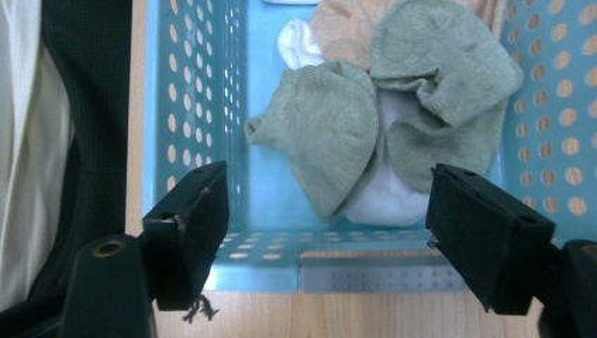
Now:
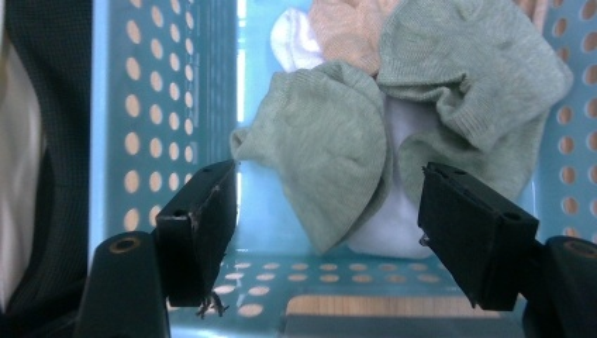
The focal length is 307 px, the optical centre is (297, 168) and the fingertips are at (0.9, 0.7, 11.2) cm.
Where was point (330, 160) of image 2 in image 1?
[333, 136]
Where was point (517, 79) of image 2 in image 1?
[479, 74]
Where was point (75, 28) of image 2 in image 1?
[101, 34]
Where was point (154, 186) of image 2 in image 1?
[185, 161]
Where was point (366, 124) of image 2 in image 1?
[362, 106]
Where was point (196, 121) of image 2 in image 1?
[214, 112]
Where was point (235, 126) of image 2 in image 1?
[247, 117]
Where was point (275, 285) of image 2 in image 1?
[288, 243]
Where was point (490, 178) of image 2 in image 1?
[462, 155]
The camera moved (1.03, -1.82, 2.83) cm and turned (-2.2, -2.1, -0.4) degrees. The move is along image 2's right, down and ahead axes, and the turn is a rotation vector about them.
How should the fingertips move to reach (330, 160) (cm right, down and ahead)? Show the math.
Match in image 1: (333, 136)
Lens distortion: small
Without the rotation = (333, 136) rotated by (2.2, 2.1, 0.4) degrees = (345, 124)
Shift in y = 124 − 160 = -36 px
Pixels from centre = 124 − 168 = -44 px
Depth = (focal length × move down − pixels from centre × move ahead) ÷ shift = (307 × (-1.82) − (-44) × 2.83) ÷ (-36) = (-558.74 − (-124.52)) ÷ (-36) = -434.22 ÷ (-36) = 12.1 cm
Right of the camera = (x − centre x) × depth ÷ focal length = (330 − 297) × 12.1 ÷ 307 = 1.3 cm
Down from the camera = (y − centre y) × depth ÷ focal length = (160 − 168) × 12.1 ÷ 307 = -0.3 cm
Offset = (right, down, depth) − fingertips = (1.3, -0.3, 12.1) − (0.9, 0.7, 11.2) = (0.4, -1.0, 0.9) cm
Between the fingers? maybe
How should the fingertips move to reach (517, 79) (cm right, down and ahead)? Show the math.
Match in image 1: (479, 74)
Lens distortion: small
Without the rotation = (479, 74) rotated by (2.2, 2.1, 0.4) degrees = (498, 60)
Shift in x = 498 − 517 = -19 px
Pixels from centre = 498 − 297 = 201 px
Depth = (focal length × move right − pixels from centre × move ahead) ÷ shift = (307 × 1.03 − 201 × 2.83) ÷ (-19) = (316.21 − 568.83) ÷ (-19) = -252.62 ÷ (-19) = 13.3 cm
Right of the camera = (x − centre x) × depth ÷ focal length = (517 − 297) × 13.3 ÷ 307 = 9.5 cm
Down from the camera = (y − centre y) × depth ÷ focal length = (79 − 168) × 13.3 ÷ 307 = -3.9 cm
Offset = (right, down, depth) − fingertips = (9.5, -3.9, 13.3) − (0.9, 0.7, 11.2) = (8.6, -4.6, 2.1) cm
Between the fingers? no
